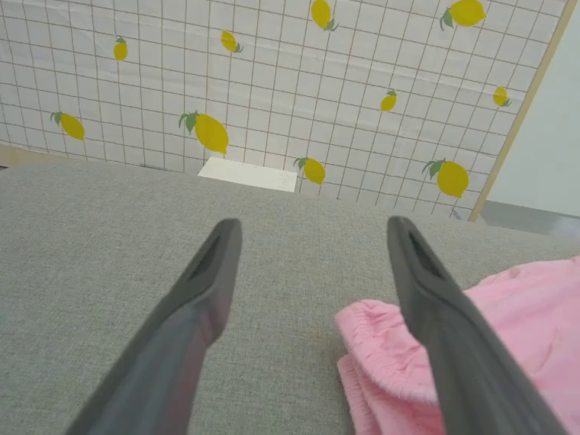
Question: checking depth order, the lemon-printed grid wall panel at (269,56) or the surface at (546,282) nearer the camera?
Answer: The surface at (546,282)

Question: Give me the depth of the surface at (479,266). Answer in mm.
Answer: Roughly 329 millimeters

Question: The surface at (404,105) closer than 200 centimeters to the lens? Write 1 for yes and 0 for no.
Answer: 1

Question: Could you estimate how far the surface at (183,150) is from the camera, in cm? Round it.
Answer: Roughly 91 centimeters

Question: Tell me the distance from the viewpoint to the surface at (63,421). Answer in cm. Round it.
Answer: Roughly 18 centimeters

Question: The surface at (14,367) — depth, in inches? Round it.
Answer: Roughly 8 inches

